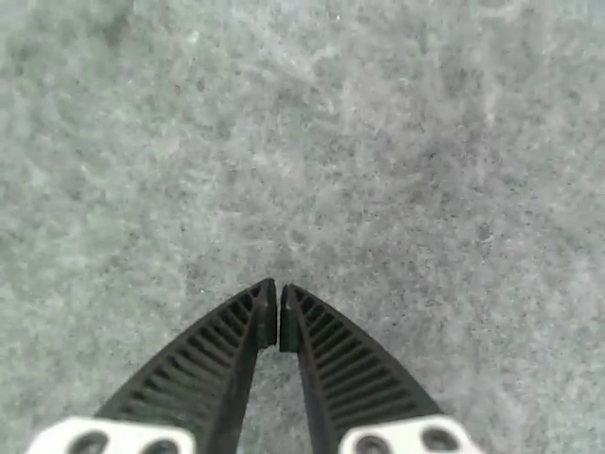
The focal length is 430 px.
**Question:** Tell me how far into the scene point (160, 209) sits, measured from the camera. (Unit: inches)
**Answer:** ~5.0 inches

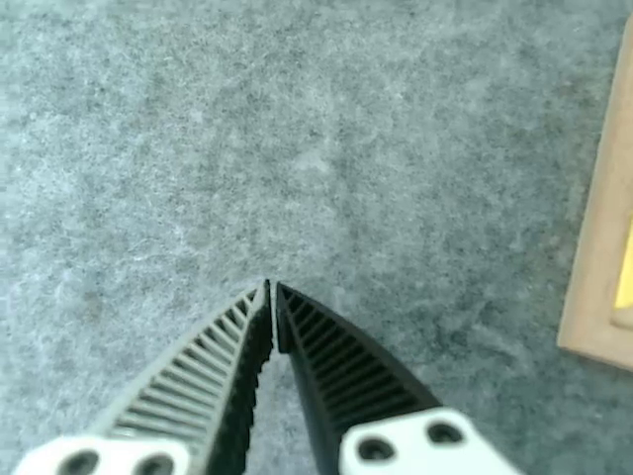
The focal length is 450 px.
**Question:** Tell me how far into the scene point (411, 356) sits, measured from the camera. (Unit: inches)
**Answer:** ~5.6 inches

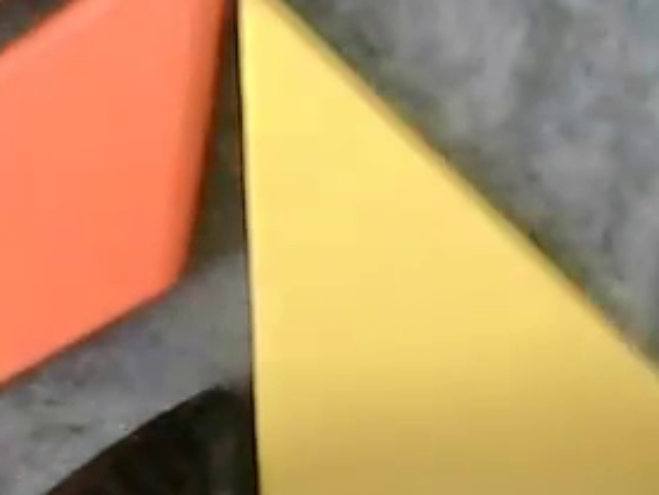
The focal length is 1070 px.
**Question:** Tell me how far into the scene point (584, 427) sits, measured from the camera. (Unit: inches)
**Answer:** ~4.1 inches

